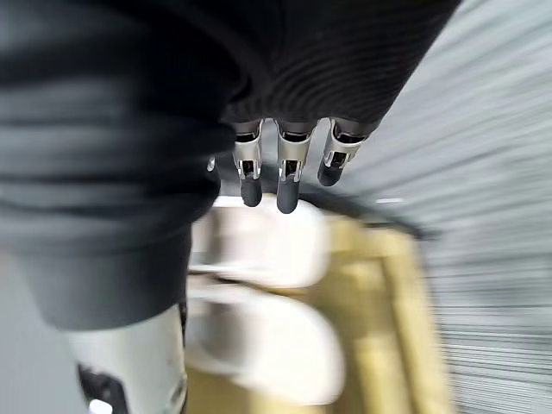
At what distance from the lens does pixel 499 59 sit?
51.2 centimetres

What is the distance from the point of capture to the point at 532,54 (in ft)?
1.554

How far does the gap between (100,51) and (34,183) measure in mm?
20

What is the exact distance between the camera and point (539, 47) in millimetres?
466

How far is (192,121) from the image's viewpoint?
40 mm

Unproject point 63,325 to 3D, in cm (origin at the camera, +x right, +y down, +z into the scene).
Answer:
(-3.4, 1.8, 4.3)

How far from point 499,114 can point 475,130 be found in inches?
1.81

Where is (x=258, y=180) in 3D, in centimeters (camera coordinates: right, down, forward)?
(-0.6, -2.0, 15.0)

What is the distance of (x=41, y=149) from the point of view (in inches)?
1.32

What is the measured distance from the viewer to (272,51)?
44mm

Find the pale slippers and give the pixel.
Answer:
[260,246]

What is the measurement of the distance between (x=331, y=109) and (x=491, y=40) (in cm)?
72.3

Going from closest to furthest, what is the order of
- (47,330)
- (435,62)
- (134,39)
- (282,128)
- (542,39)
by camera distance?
(134,39), (282,128), (47,330), (542,39), (435,62)

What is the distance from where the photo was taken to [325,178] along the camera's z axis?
0.168 m

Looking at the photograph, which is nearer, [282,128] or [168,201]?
[168,201]

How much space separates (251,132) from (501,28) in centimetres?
71.8

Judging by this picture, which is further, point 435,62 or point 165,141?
point 435,62

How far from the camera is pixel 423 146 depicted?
1.950 feet
